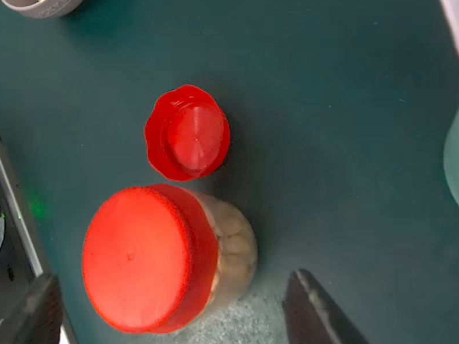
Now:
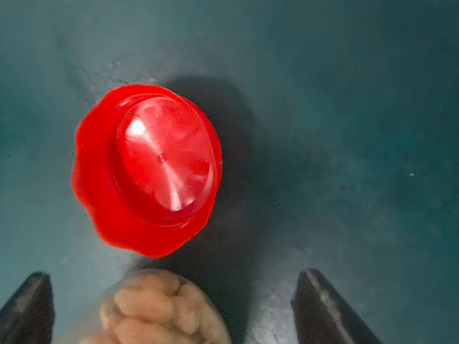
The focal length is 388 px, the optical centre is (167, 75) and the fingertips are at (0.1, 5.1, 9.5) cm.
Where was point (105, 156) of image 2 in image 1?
[162, 141]
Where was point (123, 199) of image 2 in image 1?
[173, 164]
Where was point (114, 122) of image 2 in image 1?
[166, 120]
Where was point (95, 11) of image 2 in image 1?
[148, 70]
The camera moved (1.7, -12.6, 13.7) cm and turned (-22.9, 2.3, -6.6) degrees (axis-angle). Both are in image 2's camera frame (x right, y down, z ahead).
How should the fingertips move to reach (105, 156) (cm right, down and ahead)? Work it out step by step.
Match in image 1: (162, 141)
Lens distortion: small
Without the rotation = (162, 141) rotated by (22.9, -2.3, 6.6) degrees = (148, -18)
Shift in y = -18 - 156 = -174 px
Pixels from centre = -18 - 75 = -93 px
Depth = (focal length · move down - pixels from centre · move ahead) / shift = (388 · (-12.6) - (-93) · 13.7) / (-174) = (-4888.8 - (-1274.1)) / (-174) = -3614.7 / (-174) = 20.8 cm
Right of the camera ≈ -3.3 cm
Down from the camera ≈ 4.0 cm
From the fingertips = (right, down, depth) - fingertips = (-3.3, 4.0, 20.8) - (0.1, 5.1, 9.5) = (-3.4, -1.1, 11.3) cm
Between the fingers? no
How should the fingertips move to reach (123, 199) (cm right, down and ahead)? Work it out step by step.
Match in image 1: (173, 164)
Lens distortion: small
Without the rotation = (173, 164) rotated by (22.9, -2.3, 6.6) degrees = (156, 6)
Shift in y = 6 - 199 = -193 px
Pixels from centre = 6 - 75 = -69 px
Depth = (focal length · move down - pixels from centre · move ahead) / shift = (388 · (-12.6) - (-69) · 13.7) / (-193) = (-4888.8 - (-945.3)) / (-193) = -3943.5 / (-193) = 20.4 cm
Right of the camera ≈ -2.3 cm
Down from the camera ≈ 6.1 cm
From the fingertips = (right, down, depth) - fingertips = (-2.3, 6.1, 20.4) - (0.1, 5.1, 9.5) = (-2.4, 1.0, 10.9) cm
Between the fingers? no
